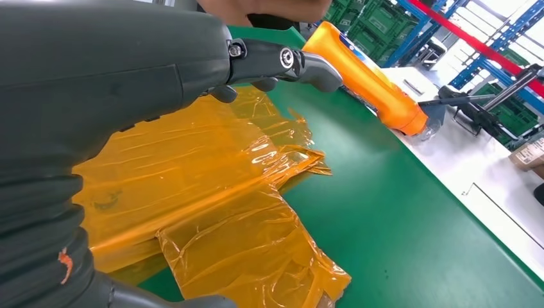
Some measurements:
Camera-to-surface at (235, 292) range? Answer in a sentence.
The camera sees the surface at (235, 292) at a depth of 21.3 centimetres.
